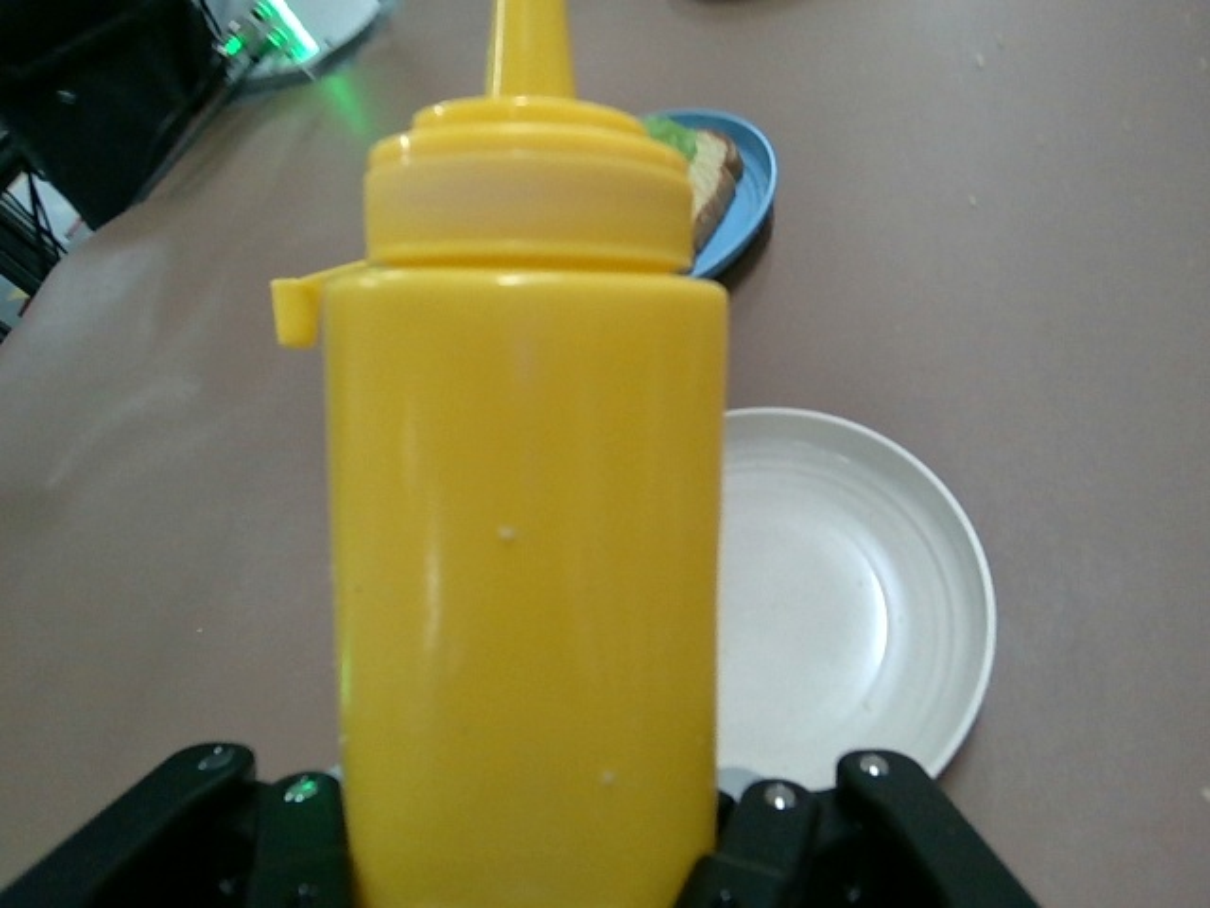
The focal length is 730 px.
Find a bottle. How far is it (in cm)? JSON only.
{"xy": [526, 551], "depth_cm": 6.9}
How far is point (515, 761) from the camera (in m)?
0.073
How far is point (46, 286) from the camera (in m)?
0.807
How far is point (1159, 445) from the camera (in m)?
0.311
